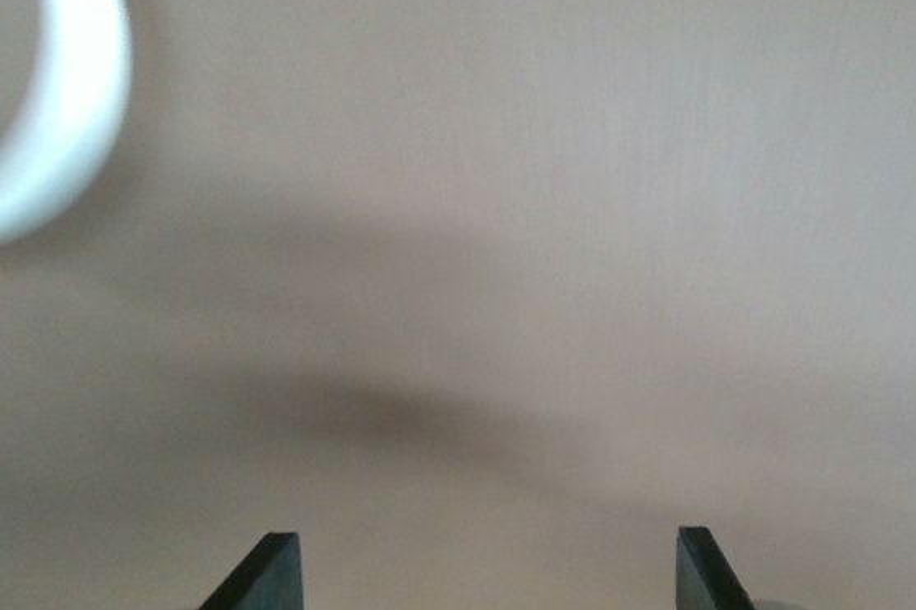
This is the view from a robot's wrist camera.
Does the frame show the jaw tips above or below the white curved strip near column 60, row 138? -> below
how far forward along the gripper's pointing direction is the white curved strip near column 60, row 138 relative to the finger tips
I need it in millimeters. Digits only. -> 52
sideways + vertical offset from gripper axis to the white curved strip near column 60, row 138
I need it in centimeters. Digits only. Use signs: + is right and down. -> (-14.4, -11.2)
